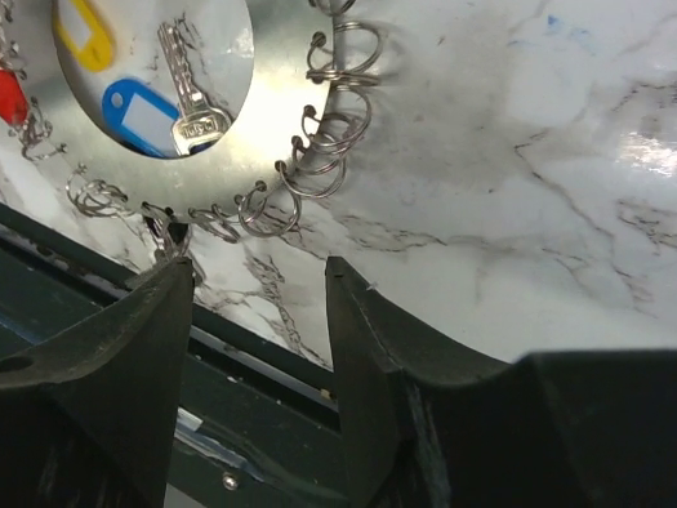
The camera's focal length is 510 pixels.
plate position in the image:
(268,83)
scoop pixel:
Not in the image.
